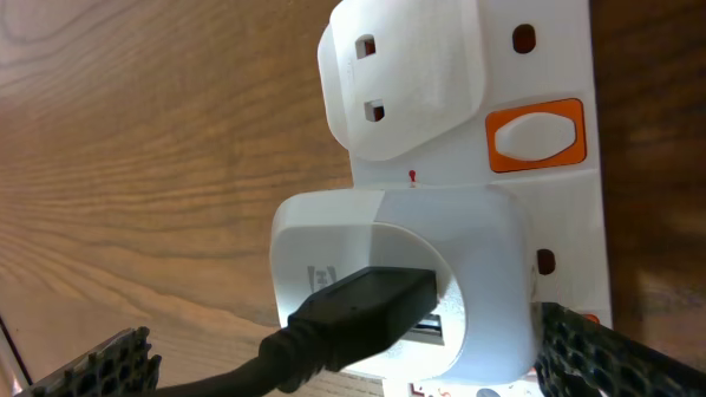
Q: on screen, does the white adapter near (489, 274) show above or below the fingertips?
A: above
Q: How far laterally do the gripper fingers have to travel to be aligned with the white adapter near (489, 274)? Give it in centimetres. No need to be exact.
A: right 3 centimetres
